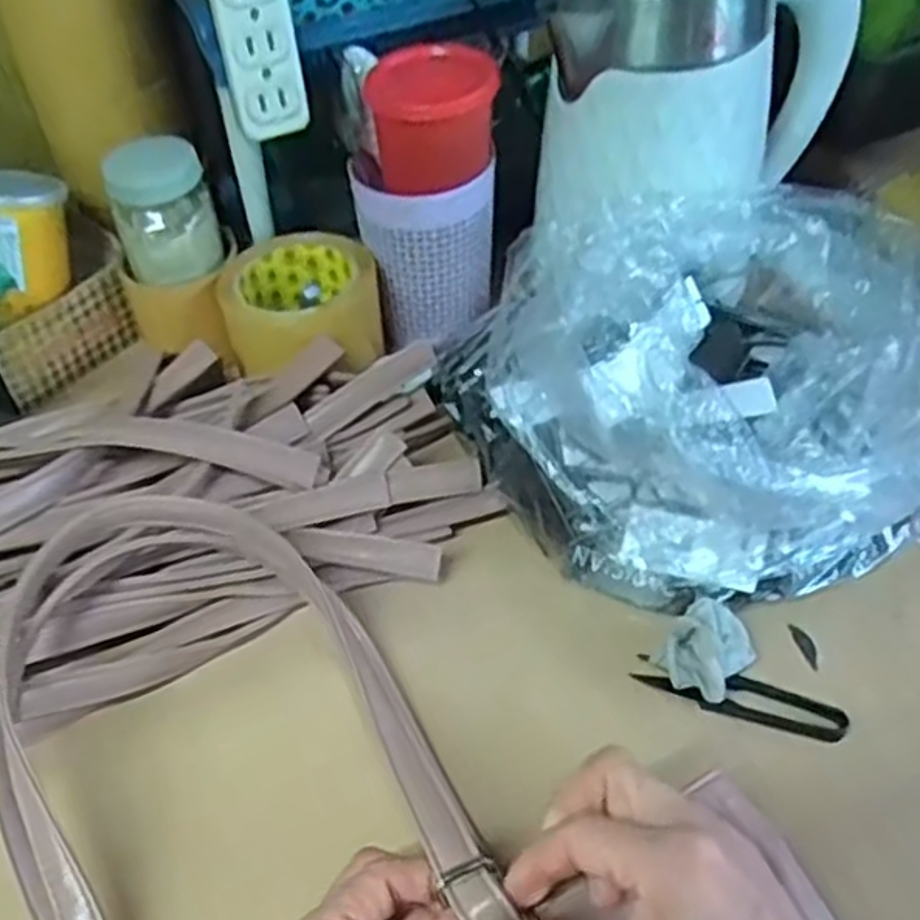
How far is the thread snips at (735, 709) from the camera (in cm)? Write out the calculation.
Edges: (632, 673), (848, 731)
Actual size ≈ 10.9 cm
Size in the image = √((848 - 632)² + (731 - 673)²) = 224 px
Focal length ≈ 930 px
Depth = focal length × actual size / size in the image = 930 × 10.9 / 224 = 45.3 cm
